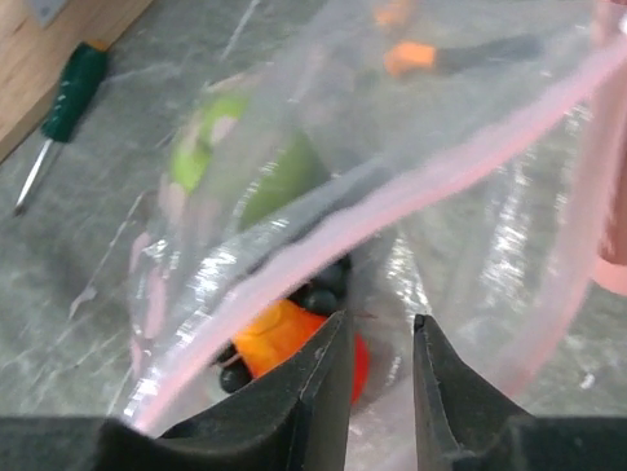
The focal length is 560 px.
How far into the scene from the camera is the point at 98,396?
42.7 centimetres

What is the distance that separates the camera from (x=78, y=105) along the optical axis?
50.4 cm

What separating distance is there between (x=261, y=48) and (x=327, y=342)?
346 mm

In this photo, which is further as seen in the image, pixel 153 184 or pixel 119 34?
pixel 119 34

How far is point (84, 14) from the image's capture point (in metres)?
0.53

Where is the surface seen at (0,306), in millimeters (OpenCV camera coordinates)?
(-258, 60, 512)

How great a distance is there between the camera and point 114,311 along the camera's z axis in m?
0.44

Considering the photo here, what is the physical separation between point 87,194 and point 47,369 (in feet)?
0.46

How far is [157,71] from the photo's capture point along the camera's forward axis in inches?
18.85

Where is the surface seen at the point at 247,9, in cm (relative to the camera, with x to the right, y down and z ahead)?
(-4.7, -17.0, 44.1)

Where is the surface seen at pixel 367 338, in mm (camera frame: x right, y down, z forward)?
(31, 58, 315)

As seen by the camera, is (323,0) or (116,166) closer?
(323,0)

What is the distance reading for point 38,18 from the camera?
0.56 m

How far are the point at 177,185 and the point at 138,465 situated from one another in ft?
0.95

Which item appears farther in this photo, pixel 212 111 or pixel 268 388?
pixel 212 111

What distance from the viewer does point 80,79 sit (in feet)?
1.63

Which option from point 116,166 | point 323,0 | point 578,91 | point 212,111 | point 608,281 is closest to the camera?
point 578,91

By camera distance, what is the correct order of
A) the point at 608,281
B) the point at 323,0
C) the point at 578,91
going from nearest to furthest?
the point at 578,91 < the point at 608,281 < the point at 323,0

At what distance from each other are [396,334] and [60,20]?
43.1cm

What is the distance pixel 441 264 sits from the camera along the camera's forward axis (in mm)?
311

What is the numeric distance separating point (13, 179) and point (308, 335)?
1.251 ft

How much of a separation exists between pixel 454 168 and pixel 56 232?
0.42 meters

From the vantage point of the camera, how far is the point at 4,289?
0.51 m
